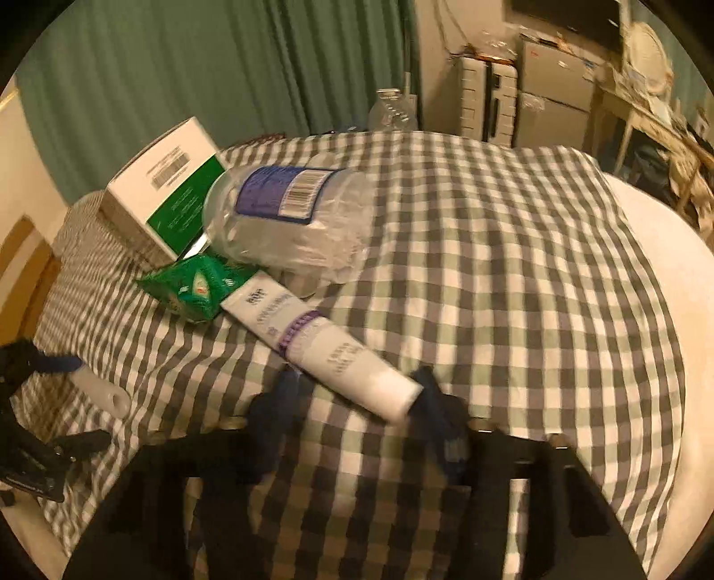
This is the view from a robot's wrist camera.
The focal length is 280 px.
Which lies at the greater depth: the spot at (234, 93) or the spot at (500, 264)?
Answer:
the spot at (234, 93)
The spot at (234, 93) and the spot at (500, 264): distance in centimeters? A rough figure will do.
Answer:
166 centimetres
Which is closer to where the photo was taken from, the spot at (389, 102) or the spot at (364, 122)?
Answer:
the spot at (389, 102)
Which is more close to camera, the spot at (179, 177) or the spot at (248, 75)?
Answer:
the spot at (179, 177)
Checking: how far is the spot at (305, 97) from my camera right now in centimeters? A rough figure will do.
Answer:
152 centimetres
